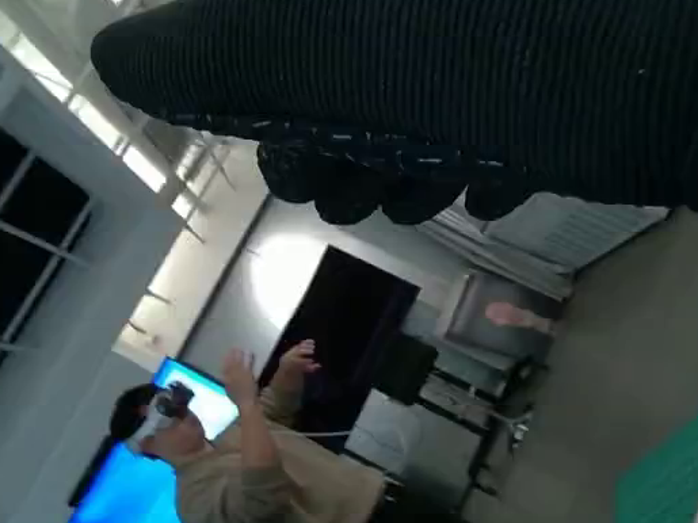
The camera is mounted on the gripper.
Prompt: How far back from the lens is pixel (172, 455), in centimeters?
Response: Approximately 127.3 centimeters.

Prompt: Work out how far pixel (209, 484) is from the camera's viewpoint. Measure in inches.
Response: Approximately 46.5 inches.

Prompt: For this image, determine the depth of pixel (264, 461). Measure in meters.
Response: Approximately 1.070 meters.

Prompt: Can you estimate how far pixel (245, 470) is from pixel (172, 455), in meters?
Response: Approximately 0.292 meters.

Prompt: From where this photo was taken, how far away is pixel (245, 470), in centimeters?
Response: Approximately 107.4 centimeters.

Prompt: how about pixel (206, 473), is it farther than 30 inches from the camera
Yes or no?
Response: Yes.

